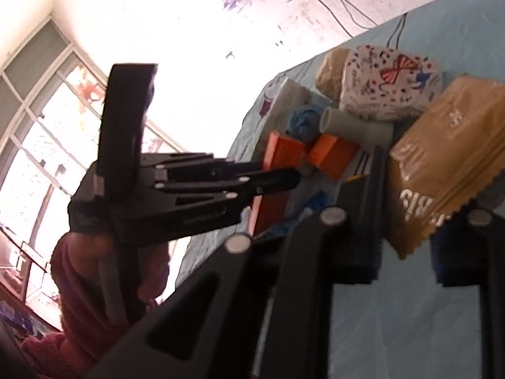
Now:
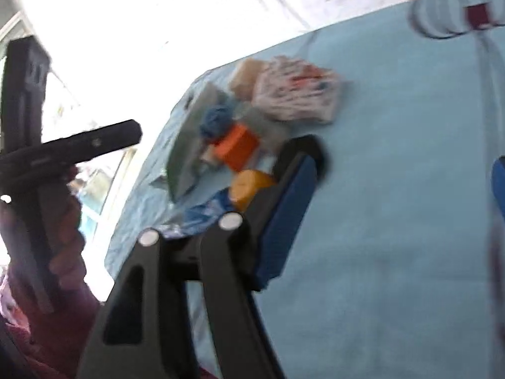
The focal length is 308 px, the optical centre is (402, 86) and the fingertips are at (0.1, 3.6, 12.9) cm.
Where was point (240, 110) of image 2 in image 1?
[331, 111]
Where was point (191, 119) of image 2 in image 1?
[271, 124]
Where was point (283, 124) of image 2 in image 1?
[383, 124]
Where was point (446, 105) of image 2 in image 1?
out of view
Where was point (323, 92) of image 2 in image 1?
[424, 84]
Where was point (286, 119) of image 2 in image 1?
[385, 119]
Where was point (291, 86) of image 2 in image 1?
[382, 79]
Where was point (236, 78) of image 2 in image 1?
[323, 72]
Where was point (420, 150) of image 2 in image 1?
out of view
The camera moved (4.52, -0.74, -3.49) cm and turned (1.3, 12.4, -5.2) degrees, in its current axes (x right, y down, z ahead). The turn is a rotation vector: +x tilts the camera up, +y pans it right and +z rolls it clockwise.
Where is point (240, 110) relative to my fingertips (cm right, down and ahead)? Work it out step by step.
In image 1: (331, 111)
Lens distortion: too large to triangulate
Depth: about 23.8 cm
Right of the camera: about -13.9 cm
Down from the camera: about 2.1 cm
Offset = (right, down, depth) - fingertips = (-13.9, 2.1, 23.8) - (0.1, 3.6, 12.9) = (-14.0, -1.5, 10.9) cm
Between the fingers? no
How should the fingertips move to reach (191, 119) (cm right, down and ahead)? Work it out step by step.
In image 1: (271, 124)
Lens distortion: too large to triangulate
Depth: about 26.3 cm
Right of the camera: about -21.9 cm
Down from the camera: about 3.4 cm
Offset = (right, down, depth) - fingertips = (-21.9, 3.4, 26.3) - (0.1, 3.6, 12.9) = (-22.0, -0.2, 13.4) cm
Between the fingers? no
